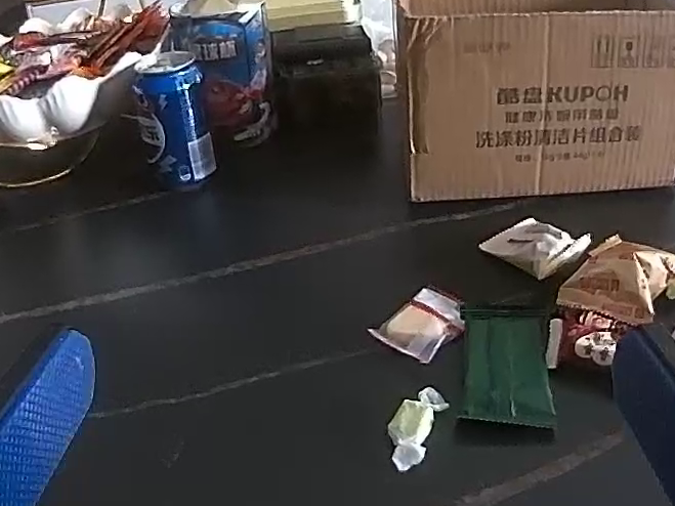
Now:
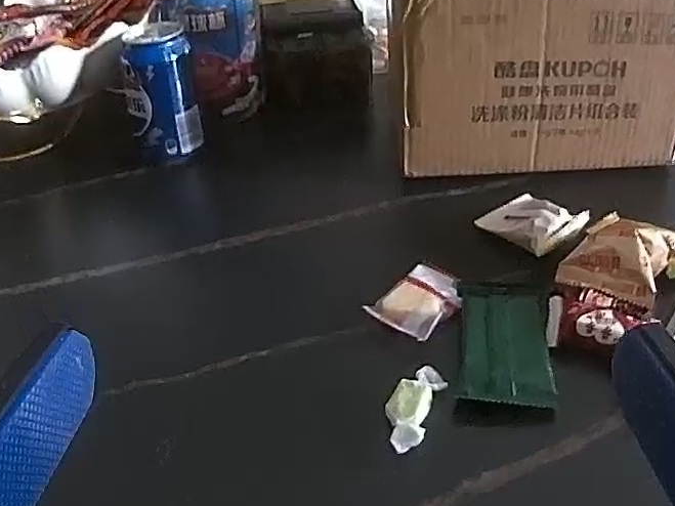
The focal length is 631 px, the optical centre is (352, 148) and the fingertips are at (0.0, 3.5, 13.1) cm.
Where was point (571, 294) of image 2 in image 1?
[571, 316]
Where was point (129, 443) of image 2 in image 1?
[141, 459]
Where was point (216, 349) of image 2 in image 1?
[226, 369]
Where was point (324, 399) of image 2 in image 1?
[329, 418]
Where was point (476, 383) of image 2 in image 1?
[477, 403]
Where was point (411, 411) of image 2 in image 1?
[412, 430]
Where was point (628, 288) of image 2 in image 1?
[627, 310]
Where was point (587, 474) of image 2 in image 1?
[586, 489]
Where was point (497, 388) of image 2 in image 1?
[497, 408]
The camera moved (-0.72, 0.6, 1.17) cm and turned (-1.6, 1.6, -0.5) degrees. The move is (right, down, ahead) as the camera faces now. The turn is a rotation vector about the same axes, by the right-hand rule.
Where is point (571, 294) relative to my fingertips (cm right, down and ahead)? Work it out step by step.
In image 1: (571, 316)
Lens distortion: too large to triangulate
Depth ≈ 35.0 cm
Right of the camera ≈ 12.9 cm
Down from the camera ≈ 8.6 cm
Offset = (right, down, depth) − fingertips = (12.9, 8.6, 35.0) − (0.0, 3.5, 13.1) = (12.9, 5.1, 21.9) cm
Is that point where the fingertips would close? no
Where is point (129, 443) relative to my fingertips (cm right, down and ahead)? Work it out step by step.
In image 1: (141, 459)
Lens distortion: too large to triangulate
Depth ≈ 27.9 cm
Right of the camera ≈ -11.3 cm
Down from the camera ≈ 14.9 cm
Offset = (right, down, depth) − fingertips = (-11.3, 14.9, 27.9) − (0.0, 3.5, 13.1) = (-11.3, 11.4, 14.8) cm
Is that point where the fingertips would close? no
